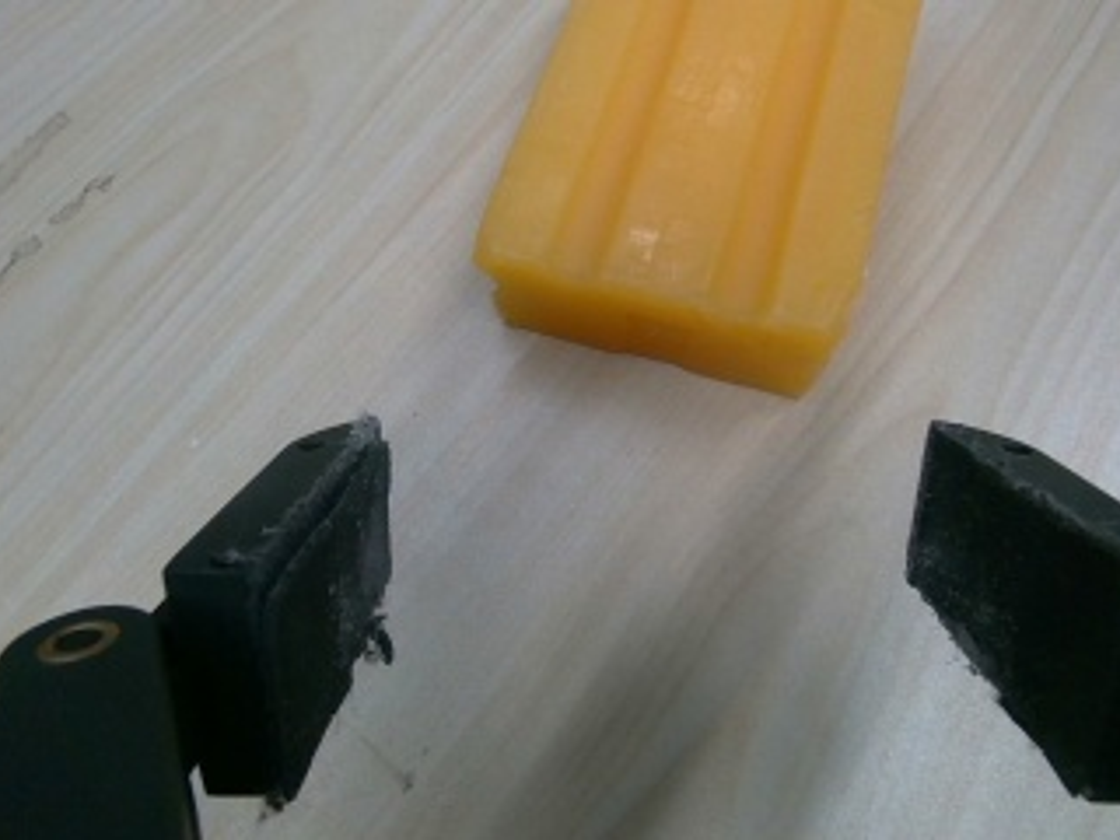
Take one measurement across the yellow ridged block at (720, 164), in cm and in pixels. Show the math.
Real size ≈ 6.8 cm
Opposite edges: (527, 116), (877, 204)
Size in pixels = √((877 − 527)² + (204 − 116)²) = 361 px
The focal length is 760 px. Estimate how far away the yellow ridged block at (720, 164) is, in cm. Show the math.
Distance from the camera = focal length × real size ÷ size in pixels = 760 × 6.8 ÷ 361 = 14.3 cm
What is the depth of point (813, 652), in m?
0.14
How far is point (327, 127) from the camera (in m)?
0.19
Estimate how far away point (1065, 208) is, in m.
0.17
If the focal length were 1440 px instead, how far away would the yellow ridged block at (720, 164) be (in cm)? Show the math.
Distance from the camera = focal length × real size ÷ size in pixels = 1440 × 6.8 ÷ 361 = 27.1 cm
